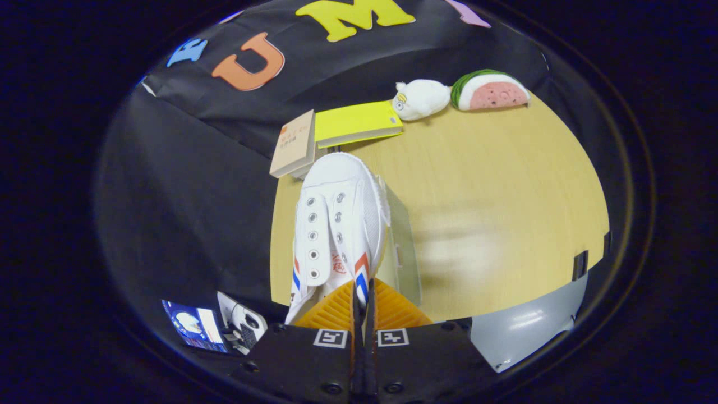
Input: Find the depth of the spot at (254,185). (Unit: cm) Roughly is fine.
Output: 86 centimetres
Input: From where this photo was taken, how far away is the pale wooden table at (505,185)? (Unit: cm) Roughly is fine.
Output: 32 centimetres
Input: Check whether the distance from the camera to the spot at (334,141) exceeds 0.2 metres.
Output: yes
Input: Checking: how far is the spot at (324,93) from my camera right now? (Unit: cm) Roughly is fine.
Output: 59 centimetres
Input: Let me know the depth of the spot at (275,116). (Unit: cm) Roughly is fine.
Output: 67 centimetres
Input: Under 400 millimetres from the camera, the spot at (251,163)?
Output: no
